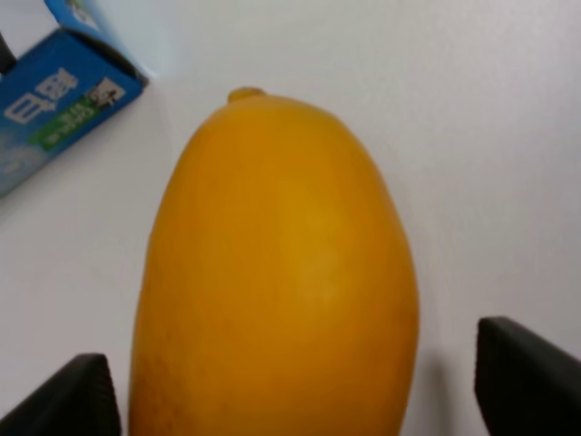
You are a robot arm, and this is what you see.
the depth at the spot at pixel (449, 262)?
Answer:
Looks like 15.7 cm.
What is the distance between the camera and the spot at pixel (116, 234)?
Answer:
Close to 17.9 cm.
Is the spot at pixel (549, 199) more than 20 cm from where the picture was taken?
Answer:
no
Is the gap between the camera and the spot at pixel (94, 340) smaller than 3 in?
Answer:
no
